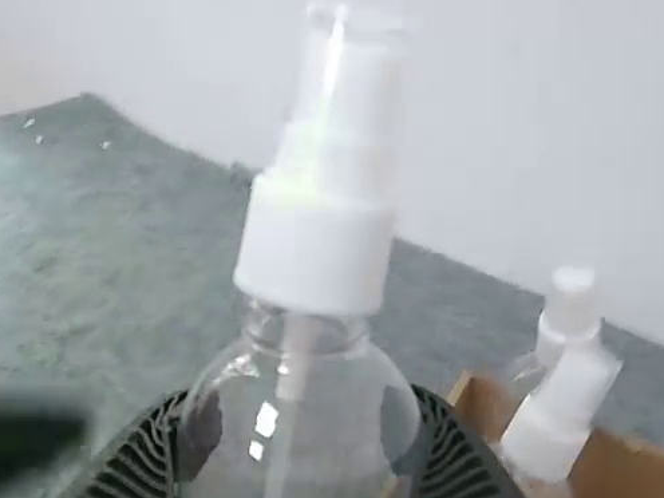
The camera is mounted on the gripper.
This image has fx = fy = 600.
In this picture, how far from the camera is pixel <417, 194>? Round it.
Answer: 51 cm
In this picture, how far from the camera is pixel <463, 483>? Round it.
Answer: 9 cm
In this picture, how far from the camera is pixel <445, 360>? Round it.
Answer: 39 cm
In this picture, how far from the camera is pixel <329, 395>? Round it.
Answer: 9 cm
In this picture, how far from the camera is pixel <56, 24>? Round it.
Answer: 67 cm
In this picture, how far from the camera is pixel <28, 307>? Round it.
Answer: 38 cm
